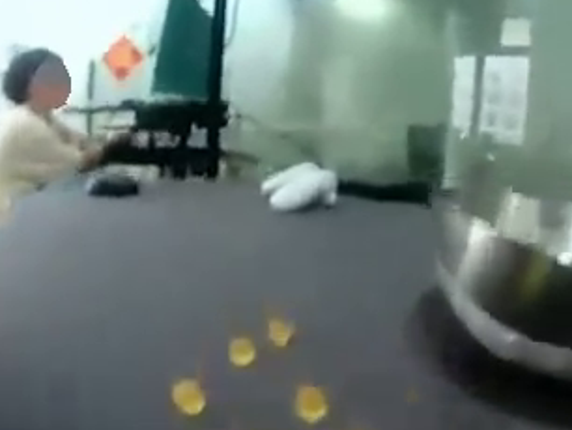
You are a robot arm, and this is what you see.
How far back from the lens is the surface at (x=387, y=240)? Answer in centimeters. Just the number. 46.1
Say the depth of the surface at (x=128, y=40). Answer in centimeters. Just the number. 363.5
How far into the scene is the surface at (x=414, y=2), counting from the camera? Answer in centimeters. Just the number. 71.9
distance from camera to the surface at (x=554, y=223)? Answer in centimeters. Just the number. 26.3
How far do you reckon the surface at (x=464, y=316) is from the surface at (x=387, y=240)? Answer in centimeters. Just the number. 25.4
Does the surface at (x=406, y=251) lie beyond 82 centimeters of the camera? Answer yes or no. no
